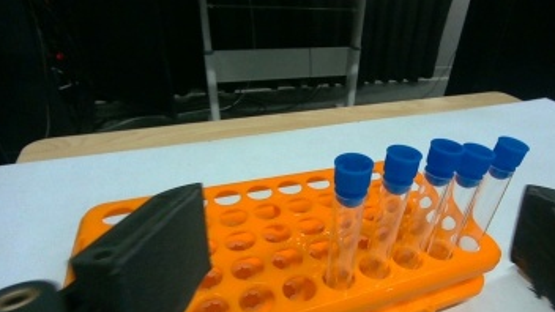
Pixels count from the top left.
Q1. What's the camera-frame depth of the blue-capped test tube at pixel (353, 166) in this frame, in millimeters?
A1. Estimated at 146 millimeters.

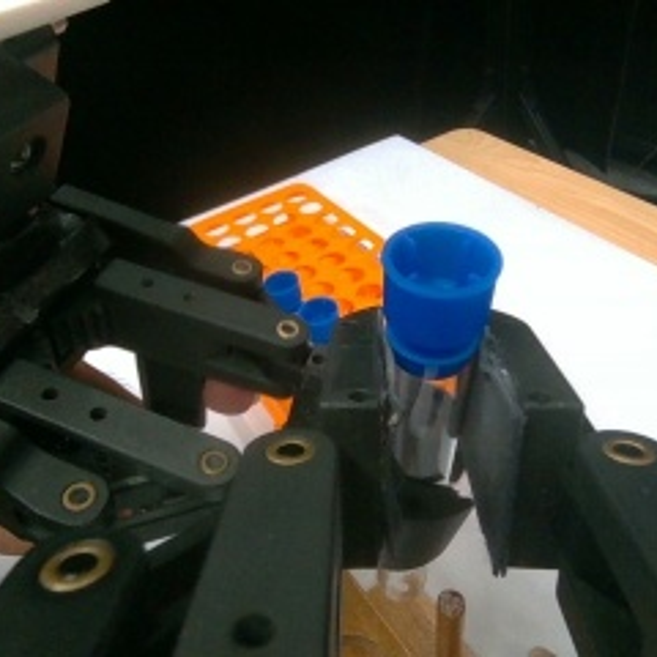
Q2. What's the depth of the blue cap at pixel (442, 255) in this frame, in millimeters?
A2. Estimated at 73 millimeters.

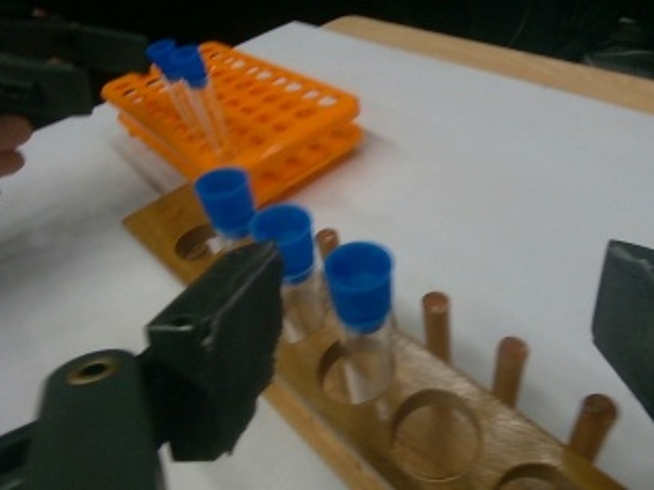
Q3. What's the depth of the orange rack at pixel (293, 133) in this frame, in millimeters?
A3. Estimated at 307 millimeters.

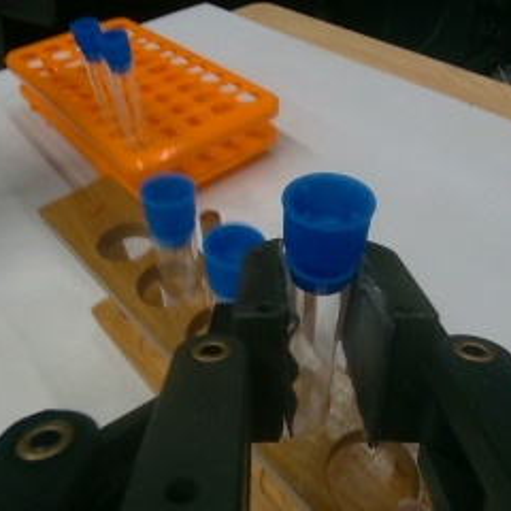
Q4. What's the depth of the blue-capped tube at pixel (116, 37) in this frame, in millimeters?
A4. Estimated at 242 millimeters.

